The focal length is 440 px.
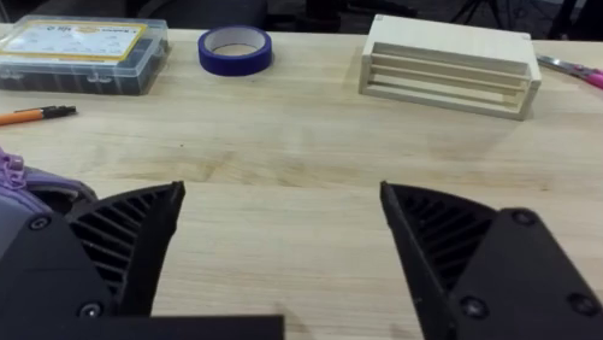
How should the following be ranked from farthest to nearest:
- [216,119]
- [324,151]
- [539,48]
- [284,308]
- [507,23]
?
[507,23] > [539,48] > [216,119] > [324,151] > [284,308]

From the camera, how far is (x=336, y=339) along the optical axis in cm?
30.1

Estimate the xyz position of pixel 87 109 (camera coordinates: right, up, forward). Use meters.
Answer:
(-0.240, 0.068, 0.477)

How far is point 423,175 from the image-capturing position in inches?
16.62

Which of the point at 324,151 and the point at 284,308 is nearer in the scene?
the point at 284,308

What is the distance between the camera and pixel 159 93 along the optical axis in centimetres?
50.5

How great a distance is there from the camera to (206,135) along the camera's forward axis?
0.451 metres

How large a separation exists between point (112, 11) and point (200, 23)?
1160 mm

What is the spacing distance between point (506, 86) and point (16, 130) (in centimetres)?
52.8

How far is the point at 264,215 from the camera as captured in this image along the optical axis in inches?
14.83

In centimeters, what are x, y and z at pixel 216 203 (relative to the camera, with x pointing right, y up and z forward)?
(-7.5, -2.9, 38.4)

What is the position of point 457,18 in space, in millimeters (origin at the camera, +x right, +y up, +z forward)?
(791, 769, 2243)

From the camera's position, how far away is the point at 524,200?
403 mm

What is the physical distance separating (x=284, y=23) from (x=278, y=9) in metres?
0.213

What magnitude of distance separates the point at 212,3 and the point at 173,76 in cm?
132.5

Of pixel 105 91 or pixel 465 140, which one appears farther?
pixel 105 91

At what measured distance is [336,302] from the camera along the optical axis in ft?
1.054

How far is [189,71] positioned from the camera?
54.4cm

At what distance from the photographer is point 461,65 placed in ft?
1.625

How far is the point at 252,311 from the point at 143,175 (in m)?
0.174

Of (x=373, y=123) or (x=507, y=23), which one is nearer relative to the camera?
(x=373, y=123)

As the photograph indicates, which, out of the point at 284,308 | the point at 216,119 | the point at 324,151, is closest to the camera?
the point at 284,308

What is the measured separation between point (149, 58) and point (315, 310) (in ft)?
1.178
